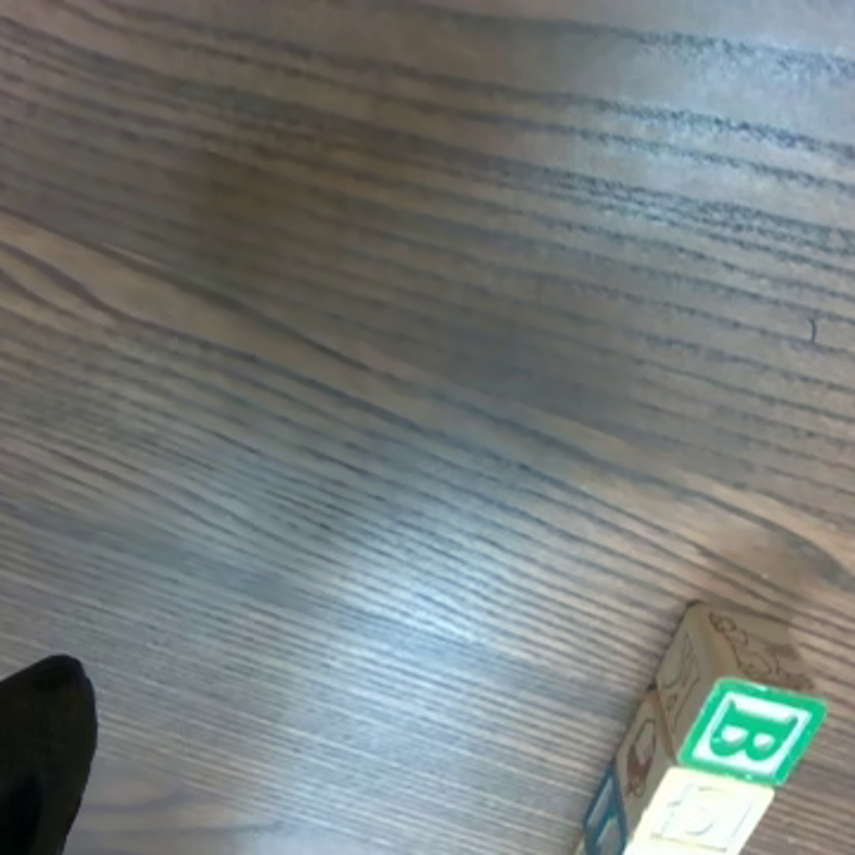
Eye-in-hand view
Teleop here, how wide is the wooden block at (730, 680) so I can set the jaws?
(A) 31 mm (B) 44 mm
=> (B)
